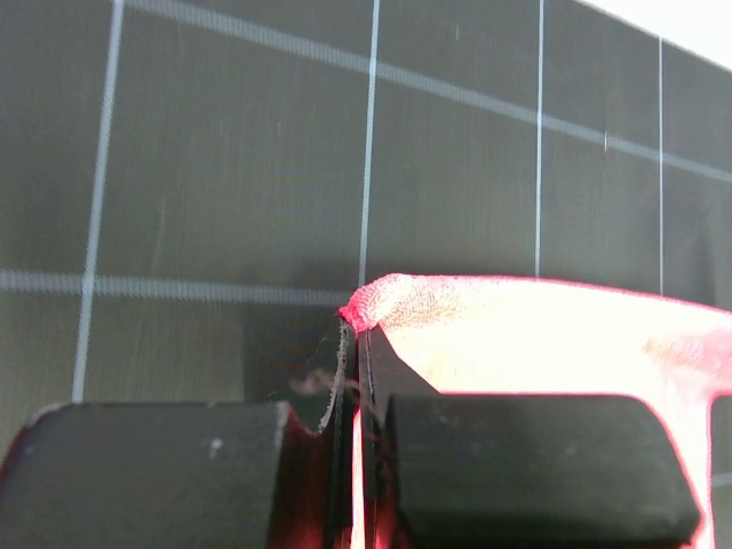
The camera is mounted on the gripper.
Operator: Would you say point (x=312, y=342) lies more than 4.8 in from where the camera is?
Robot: yes
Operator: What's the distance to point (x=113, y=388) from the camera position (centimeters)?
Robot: 15.6
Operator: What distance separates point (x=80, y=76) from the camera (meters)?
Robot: 0.158
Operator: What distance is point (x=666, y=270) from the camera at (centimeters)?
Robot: 29.2
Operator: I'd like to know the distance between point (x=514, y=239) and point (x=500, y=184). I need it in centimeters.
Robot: 3.0
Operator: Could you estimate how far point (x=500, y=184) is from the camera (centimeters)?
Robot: 23.6
